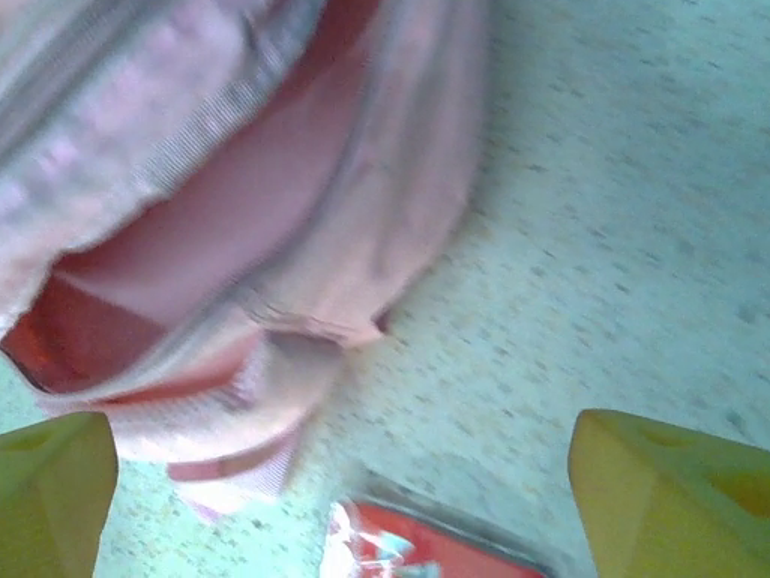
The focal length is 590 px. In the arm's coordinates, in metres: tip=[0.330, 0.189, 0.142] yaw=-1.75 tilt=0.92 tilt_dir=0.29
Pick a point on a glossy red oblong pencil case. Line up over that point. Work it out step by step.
Glossy red oblong pencil case: pixel (428, 553)
Spot straight below the gripper: (535, 430)
Error right in the picture ~ -0.039 m
Error up in the picture ~ -0.041 m
Picture right, in the arm's axes = (cos(yaw), sin(yaw)) = (cos(-1.75), sin(-1.75)) = (-0.178, -0.984)
Picture up, in the arm's axes = (-sin(yaw), cos(yaw)) = (0.984, -0.178)
Move = error right * picture right + error up * picture up = -0.039 * (-0.178, -0.984) + (-0.041) * (0.984, -0.178) = (-0.033, 0.046) m
Goal = tip + move = (0.330, 0.189) + (-0.033, 0.046) = (0.297, 0.235) m
Length of the move = sqrt((-0.033)**2 + 0.046**2) = 0.057 m
Lined up before the move (within 0.02 m)? 0.057 >= 0.02, so no
